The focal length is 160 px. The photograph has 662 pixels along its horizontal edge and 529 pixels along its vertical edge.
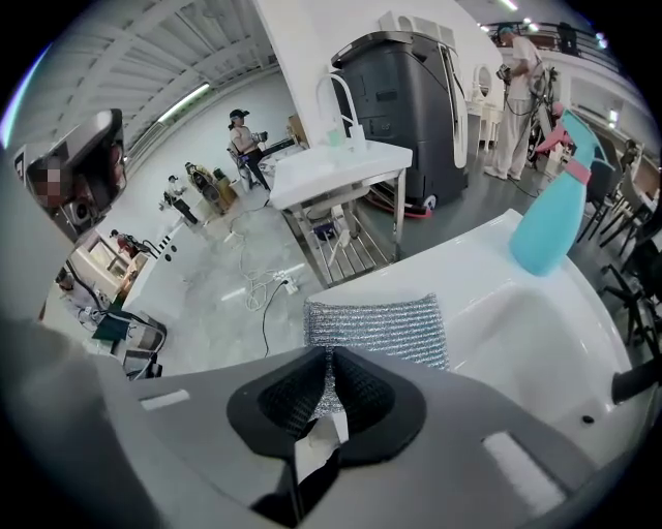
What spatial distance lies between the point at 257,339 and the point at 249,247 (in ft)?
3.95

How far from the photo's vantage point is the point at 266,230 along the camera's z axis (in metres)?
1.95

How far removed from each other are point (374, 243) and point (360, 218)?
29.2 cm

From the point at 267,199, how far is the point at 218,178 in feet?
7.20

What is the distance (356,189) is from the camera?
0.49 m

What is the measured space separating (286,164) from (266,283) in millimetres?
985

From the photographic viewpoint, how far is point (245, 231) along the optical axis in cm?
213.4

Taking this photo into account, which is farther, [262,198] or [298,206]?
[262,198]

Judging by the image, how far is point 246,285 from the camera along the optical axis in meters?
1.41

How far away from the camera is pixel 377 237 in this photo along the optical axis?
101.3 centimetres

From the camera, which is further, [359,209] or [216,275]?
[216,275]

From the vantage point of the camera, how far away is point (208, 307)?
4.577 ft

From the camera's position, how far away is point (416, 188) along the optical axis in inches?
31.02

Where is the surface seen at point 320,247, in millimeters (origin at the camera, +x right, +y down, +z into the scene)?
(-90, -178, 1326)

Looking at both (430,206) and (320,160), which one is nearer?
(320,160)

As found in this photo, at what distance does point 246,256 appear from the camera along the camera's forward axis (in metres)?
1.71

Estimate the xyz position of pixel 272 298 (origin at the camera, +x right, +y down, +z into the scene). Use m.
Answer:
(-0.477, 0.246, 1.229)

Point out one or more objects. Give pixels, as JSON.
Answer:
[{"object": "white table", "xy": [465, 263]}, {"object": "scrubber", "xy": [374, 323]}, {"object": "teal spray bottle", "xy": [553, 228]}]
